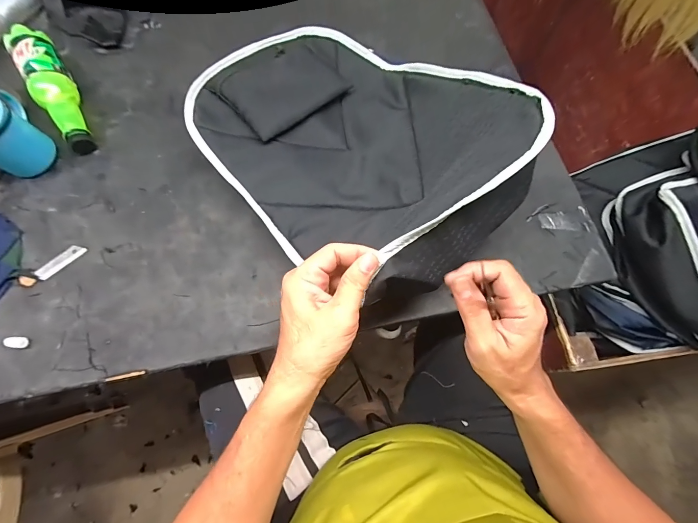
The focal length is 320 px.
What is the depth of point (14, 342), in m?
0.364
